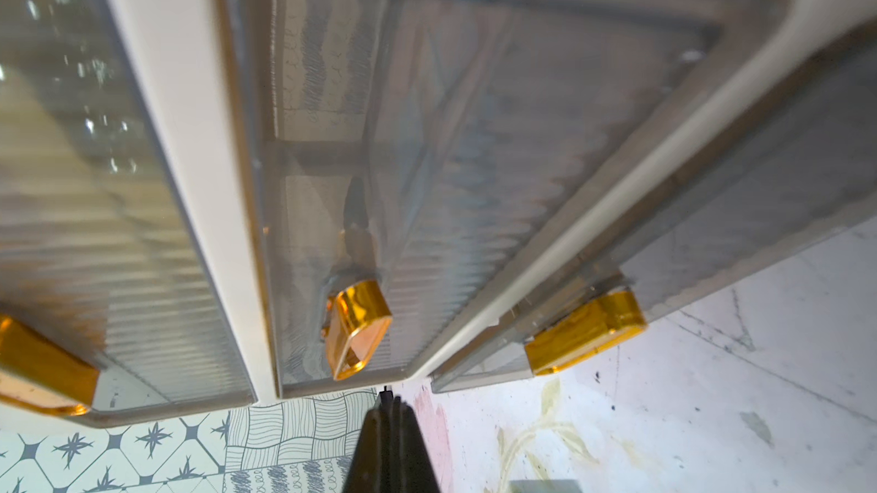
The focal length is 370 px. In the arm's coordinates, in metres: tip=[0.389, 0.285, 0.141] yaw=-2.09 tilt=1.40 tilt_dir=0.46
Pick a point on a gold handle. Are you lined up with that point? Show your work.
Gold handle: pixel (611, 324)
Spot straight below the gripper: (761, 395)
Gap right in the picture: about 0.006 m (measured parallel to the ground, though from here the point appears left of the landing spot)
Gap up in the picture: about 0.024 m
Picture right, in the arm's axes = (cos(yaw), sin(yaw)) = (cos(-2.09), sin(-2.09)) = (-0.496, -0.868)
Picture up, in the arm's axes = (-sin(yaw), cos(yaw)) = (0.868, -0.496)
Move = gap right * picture right + gap up * picture up = 0.006 * (-0.496, -0.868) + 0.024 * (0.868, -0.496) = (0.018, -0.017) m
New position = tip + move = (0.389, 0.285) + (0.018, -0.017) = (0.407, 0.268) m
Distance to move = sqrt(0.018^2 + (-0.017)^2) = 0.025 m
Lined up (within 0.02 m)? 0.025 >= 0.02, so no
